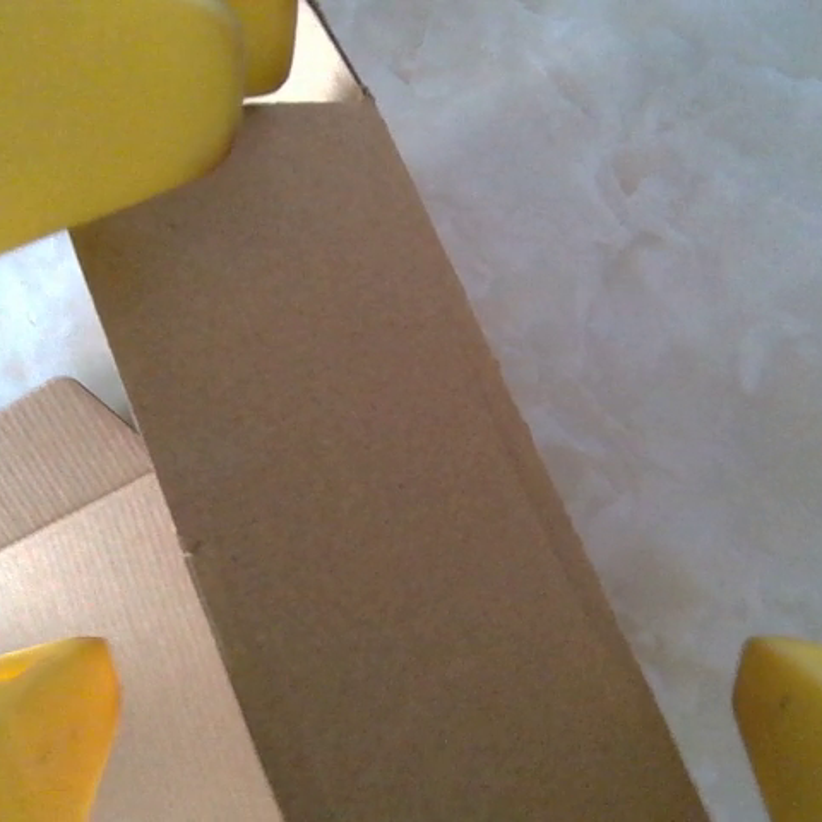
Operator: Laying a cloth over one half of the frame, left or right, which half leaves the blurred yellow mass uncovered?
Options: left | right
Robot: right
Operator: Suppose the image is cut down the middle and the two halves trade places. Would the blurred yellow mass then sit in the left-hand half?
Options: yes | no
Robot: no
